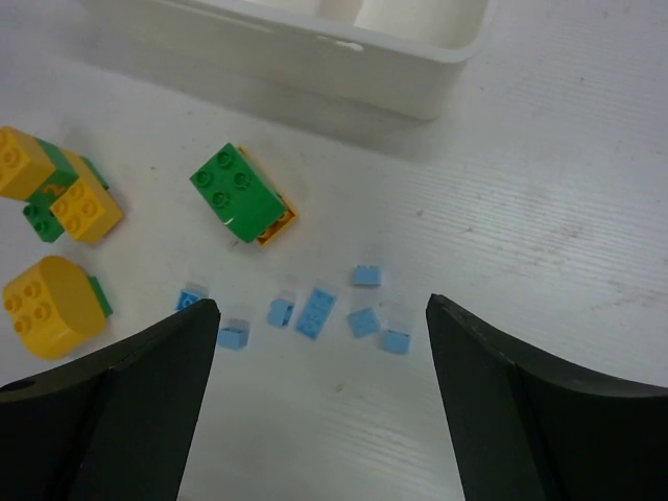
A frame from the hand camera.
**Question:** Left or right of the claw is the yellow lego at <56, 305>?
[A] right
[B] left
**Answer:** B

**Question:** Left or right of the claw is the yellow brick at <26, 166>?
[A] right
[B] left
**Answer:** B

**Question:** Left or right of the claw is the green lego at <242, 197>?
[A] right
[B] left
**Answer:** B

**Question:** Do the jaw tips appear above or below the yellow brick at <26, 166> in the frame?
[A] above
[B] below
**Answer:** B

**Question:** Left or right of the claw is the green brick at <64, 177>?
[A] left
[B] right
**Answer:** A

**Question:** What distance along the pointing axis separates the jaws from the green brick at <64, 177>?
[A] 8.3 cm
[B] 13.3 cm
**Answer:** B

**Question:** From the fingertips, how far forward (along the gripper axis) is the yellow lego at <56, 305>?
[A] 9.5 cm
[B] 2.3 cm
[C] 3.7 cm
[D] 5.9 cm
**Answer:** D

